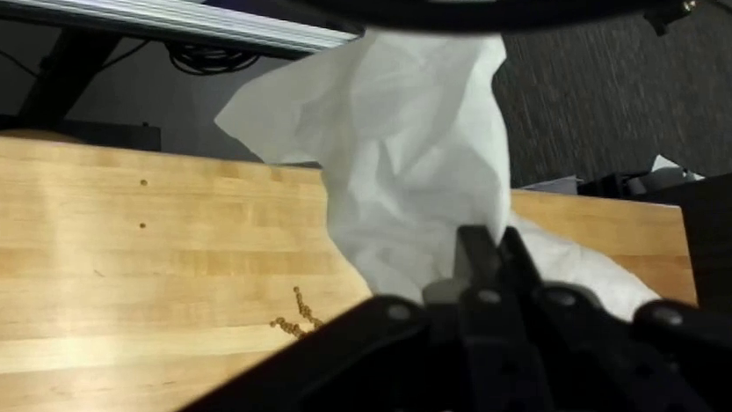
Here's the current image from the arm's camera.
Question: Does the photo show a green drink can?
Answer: No.

Question: is the tissue at column 419, row 136 nearer to camera compared to the spot at column 729, row 96
It may not be in the frame, in which case answer not visible.
Answer: Yes.

Question: Quick one: depth of the spot at column 486, row 193? Reply in plain English.
Answer: The spot at column 486, row 193 sits about 17 cm away.

Question: Which is nearest the camera out of the spot at column 394, row 77 and the spot at column 652, row 279? Reply in plain English.
Answer: It looks like the spot at column 394, row 77 is nearer.

Question: The spot at column 340, row 339 and the table at column 33, row 277: which is further from the camera? Reply in plain English. It may not be in the frame, in which case answer not visible.
Answer: I'd go with the table at column 33, row 277.

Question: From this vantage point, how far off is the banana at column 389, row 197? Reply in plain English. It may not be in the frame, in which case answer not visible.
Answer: not visible

